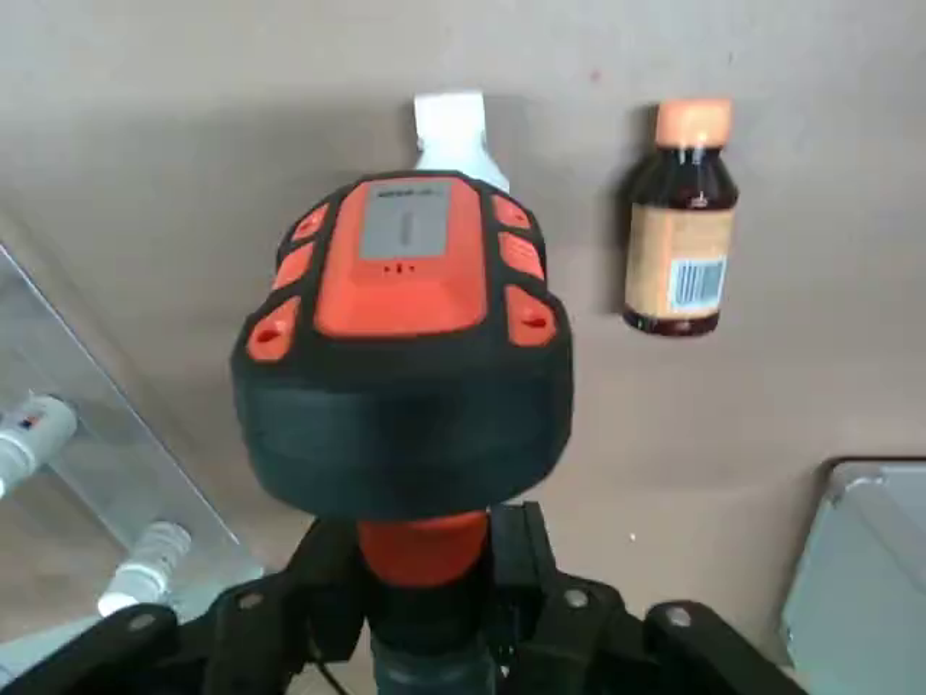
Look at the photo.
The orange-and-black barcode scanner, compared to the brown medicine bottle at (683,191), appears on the left side in the image.
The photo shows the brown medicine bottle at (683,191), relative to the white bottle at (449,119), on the right.
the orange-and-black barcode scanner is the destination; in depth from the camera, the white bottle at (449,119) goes closer
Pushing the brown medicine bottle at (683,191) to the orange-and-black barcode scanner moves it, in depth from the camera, closer
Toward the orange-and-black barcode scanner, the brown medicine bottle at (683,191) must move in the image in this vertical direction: down.
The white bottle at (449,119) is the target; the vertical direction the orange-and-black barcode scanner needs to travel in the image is up.
